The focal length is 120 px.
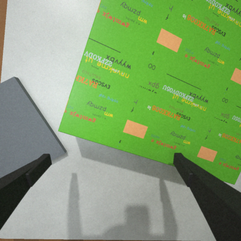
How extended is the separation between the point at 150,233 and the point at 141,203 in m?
0.058

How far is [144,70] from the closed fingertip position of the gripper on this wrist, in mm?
84

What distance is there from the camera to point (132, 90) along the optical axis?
0.114m

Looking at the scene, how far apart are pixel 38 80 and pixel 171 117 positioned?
0.502 ft

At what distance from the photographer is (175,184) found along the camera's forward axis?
0.628 ft

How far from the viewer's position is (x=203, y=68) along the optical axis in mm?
121

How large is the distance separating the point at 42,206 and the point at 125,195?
0.111m

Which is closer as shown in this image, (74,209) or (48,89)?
(48,89)

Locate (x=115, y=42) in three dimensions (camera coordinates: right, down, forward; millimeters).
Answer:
(-5, -66, 106)

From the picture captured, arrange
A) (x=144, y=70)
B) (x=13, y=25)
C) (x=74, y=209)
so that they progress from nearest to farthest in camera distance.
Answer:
1. (x=144, y=70)
2. (x=13, y=25)
3. (x=74, y=209)

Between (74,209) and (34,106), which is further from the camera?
(74,209)

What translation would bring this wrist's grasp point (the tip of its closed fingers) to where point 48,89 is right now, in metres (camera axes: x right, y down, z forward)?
(-0.077, -0.071, 0.036)

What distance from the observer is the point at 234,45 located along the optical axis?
0.400ft

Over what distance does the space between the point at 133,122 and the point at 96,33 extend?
0.082 meters

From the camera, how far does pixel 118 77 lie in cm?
11.0

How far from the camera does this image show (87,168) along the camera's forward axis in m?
0.168

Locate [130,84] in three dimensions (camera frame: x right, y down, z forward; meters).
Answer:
(0.009, -0.033, 0.113)

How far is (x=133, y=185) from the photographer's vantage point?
181 millimetres

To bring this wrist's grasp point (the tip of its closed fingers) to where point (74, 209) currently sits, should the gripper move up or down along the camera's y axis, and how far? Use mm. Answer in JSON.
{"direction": "down", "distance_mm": 90}

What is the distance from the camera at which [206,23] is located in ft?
0.377

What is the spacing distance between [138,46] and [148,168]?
154 millimetres

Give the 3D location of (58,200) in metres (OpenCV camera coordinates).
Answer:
(-0.083, 0.108, 0.168)

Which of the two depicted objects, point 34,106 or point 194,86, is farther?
point 34,106

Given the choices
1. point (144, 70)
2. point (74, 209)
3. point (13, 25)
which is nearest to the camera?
point (144, 70)

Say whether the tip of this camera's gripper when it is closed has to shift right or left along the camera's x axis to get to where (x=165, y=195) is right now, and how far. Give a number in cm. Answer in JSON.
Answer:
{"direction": "right", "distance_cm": 7.8}

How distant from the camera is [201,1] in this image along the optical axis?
111 millimetres

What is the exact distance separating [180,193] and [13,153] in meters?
0.236
